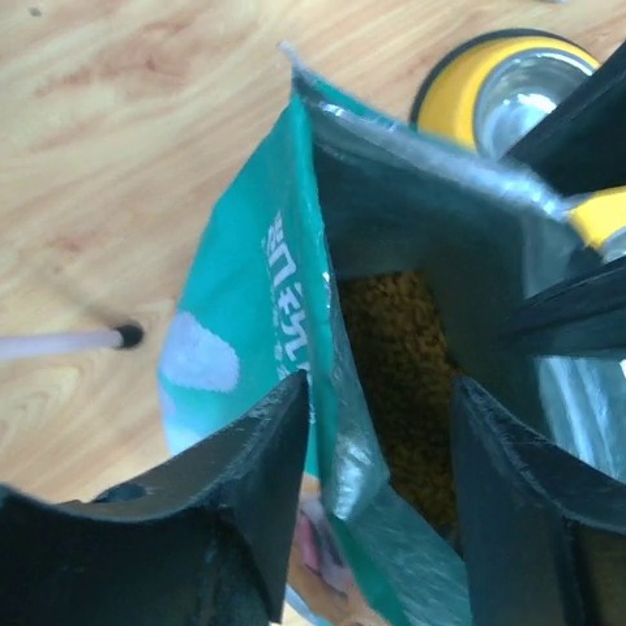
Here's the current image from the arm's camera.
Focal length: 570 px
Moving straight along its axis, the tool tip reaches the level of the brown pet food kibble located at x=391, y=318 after 2 cm.
